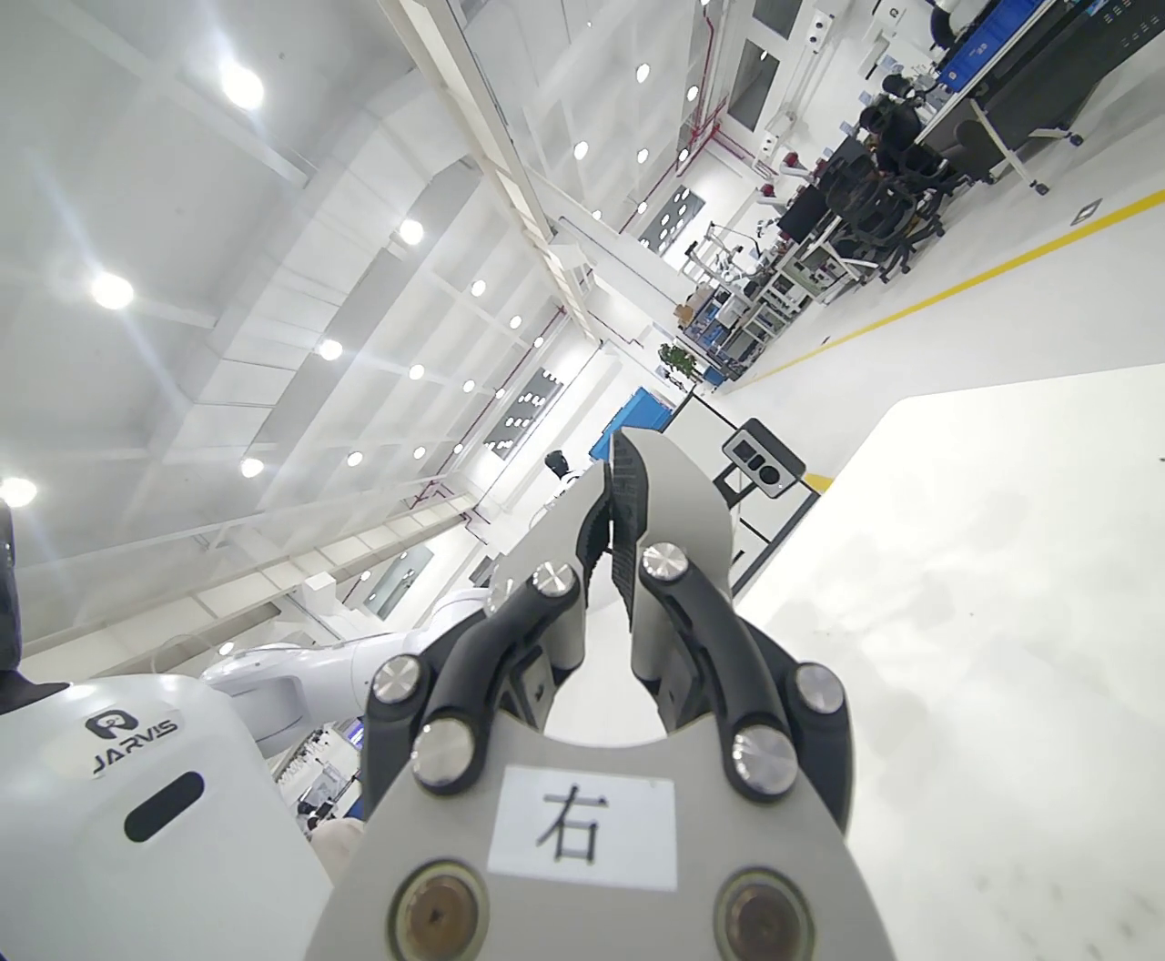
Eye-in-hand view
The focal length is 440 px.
(1) how big is the white paper label seen at <564, 825> lengthwise
(in millimetres) Roughly is fine.
Solution: 23 mm
(2) Say the depth of the white paper label seen at <564, 825>. (in millimetres) Roughly is fine.
Solution: 52 mm
